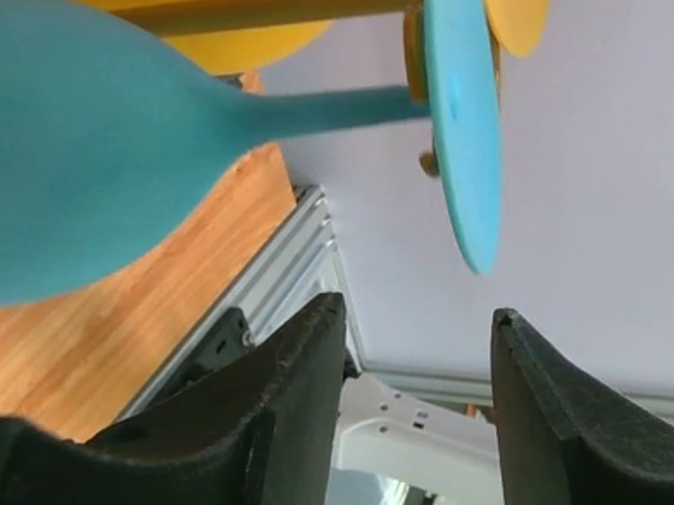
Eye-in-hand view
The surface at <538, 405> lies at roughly eighty-six millimetres from the camera.
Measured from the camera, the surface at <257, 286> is seven hundred three millimetres away.
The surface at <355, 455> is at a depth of five hundred thirteen millimetres.
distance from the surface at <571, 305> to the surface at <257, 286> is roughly three hundred sixty-one millimetres
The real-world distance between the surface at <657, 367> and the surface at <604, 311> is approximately one hundred five millimetres.
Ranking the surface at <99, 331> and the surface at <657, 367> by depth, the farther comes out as the surface at <657, 367>.
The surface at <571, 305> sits seven hundred sixty-eight millimetres from the camera.
